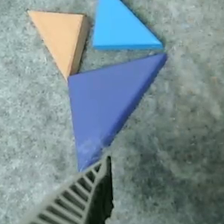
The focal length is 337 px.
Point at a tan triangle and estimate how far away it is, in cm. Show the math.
Position in the image: (62, 38)
Opposite edges: (46, 46), (88, 22)
Apparent span = sqrt((88 - 46)**2 + (46 - 22)**2) = 48 px
Physical span ~ 2.2 cm
Distance from the camera = focal length * physical span / apparent span = 337 * 2.2 / 48 = 15.4 cm
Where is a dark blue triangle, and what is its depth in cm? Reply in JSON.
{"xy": [105, 99], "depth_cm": 13.6}
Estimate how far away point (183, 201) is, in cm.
12.9
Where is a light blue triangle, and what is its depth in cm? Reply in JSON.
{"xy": [119, 24], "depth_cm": 14.5}
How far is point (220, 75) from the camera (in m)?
0.136
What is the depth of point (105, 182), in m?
0.111
